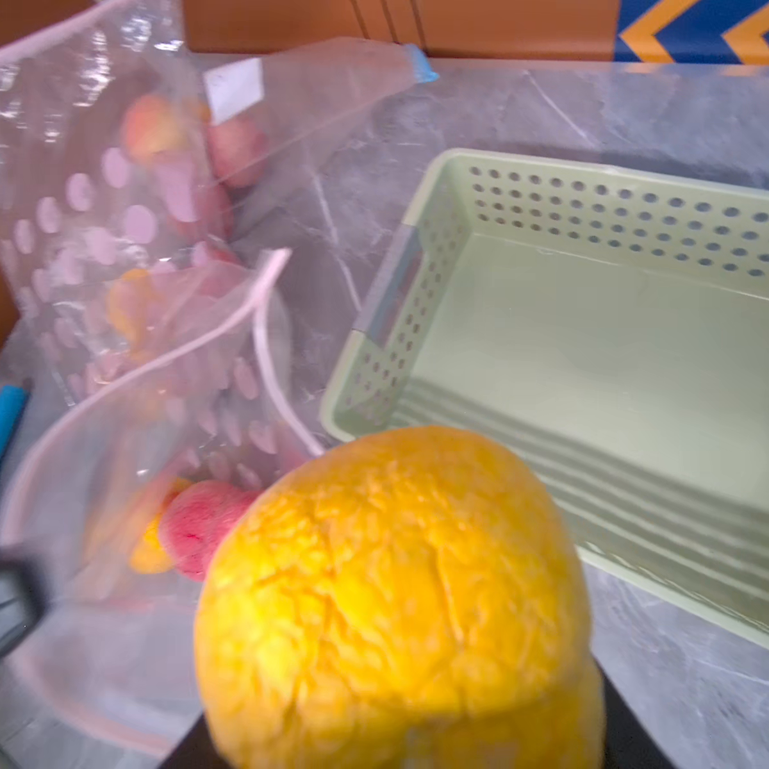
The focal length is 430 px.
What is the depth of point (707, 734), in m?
0.240
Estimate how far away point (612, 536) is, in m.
0.281
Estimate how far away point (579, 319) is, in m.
0.327
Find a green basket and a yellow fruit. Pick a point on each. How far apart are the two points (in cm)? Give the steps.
Green basket: pixel (696, 343), depth ≈ 29.9 cm
Yellow fruit: pixel (392, 623), depth ≈ 5.4 cm
Difference across the image ≈ 20.1 cm
Depth difference = 29.9 - 5.4 = 24.5 cm
Distance = √(difference across the image² + depth difference²) = √(20.1² + 24.5²) = 31.7 cm
